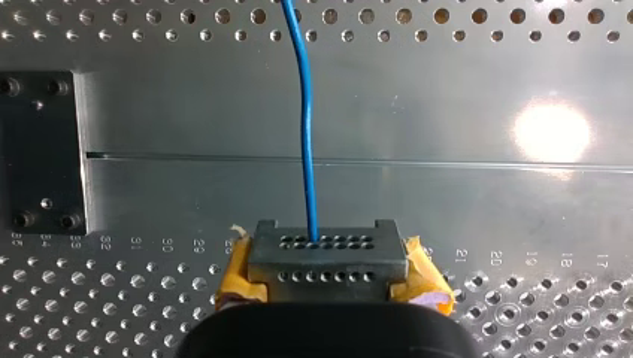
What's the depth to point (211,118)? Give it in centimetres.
Estimated at 26.4 cm.
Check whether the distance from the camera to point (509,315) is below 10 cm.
Nope
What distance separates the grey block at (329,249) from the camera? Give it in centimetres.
The grey block at (329,249) sits about 12.8 cm away.
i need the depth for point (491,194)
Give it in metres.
The depth is 0.259 m.
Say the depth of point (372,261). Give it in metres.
It's roughly 0.122 m from the lens.
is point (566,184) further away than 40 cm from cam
Nope
